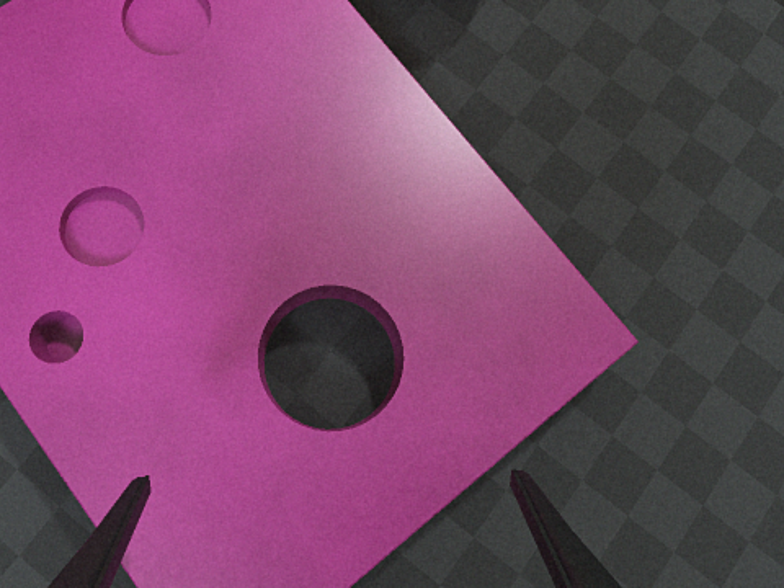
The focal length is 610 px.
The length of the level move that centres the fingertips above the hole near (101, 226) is 8.8cm.
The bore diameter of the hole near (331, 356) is 3.9cm.
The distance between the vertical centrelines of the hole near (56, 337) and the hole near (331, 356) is 7.2cm.
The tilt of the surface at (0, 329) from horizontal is 0 deg.
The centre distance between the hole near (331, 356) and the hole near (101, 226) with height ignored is 7.1cm.
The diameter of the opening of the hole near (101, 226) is 2.3cm.
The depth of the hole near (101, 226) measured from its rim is 0.4cm.
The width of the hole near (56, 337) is 1.4cm.
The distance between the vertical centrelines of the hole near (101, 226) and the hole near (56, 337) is 3.2cm.
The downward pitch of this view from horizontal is 77 deg.
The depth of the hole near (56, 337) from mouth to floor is 1.1cm.
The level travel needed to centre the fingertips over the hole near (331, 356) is 2.8cm.
